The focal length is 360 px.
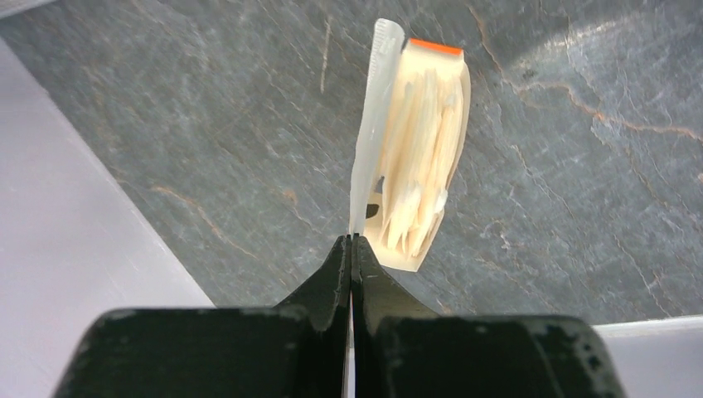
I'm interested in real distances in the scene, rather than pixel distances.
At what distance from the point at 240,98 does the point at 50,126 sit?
1.002ft

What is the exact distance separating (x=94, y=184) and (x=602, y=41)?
61.5cm

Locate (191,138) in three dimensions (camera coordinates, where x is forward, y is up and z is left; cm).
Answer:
(43.4, 7.5, 20.2)

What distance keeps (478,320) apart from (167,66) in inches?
17.79

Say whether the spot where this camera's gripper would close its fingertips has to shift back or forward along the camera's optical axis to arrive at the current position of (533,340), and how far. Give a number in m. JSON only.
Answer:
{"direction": "back", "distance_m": 0.118}

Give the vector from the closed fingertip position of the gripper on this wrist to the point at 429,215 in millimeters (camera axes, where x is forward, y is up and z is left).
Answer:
(102, 8, -52)

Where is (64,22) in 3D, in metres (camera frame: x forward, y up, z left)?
(0.408, 0.204, 0.337)

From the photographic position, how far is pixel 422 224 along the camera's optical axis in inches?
10.03

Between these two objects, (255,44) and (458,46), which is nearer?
(458,46)

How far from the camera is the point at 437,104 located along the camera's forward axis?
0.879 ft

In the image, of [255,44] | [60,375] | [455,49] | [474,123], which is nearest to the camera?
[455,49]

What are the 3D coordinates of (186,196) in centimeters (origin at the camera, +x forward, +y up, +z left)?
(48.9, 0.4, 23.4)

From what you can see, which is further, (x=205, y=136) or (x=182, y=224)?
(x=182, y=224)

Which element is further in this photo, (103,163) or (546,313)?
(103,163)

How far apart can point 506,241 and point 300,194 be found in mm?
232

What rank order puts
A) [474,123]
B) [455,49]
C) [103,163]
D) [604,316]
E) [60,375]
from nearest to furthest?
[455,49]
[474,123]
[604,316]
[60,375]
[103,163]

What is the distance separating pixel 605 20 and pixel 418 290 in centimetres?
32.0

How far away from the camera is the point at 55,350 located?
42.6 centimetres

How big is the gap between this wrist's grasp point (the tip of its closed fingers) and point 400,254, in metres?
0.122

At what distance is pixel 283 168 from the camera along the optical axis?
0.412 metres

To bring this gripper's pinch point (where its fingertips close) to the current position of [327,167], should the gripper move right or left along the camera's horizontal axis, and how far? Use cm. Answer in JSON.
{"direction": "left", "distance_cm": 3.0}

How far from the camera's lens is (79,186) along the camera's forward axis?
490 millimetres

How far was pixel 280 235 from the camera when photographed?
18.45 inches

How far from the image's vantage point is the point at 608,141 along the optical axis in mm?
293

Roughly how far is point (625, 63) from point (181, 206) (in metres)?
0.520

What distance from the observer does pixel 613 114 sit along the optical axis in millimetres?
283

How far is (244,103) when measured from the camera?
38.6 cm
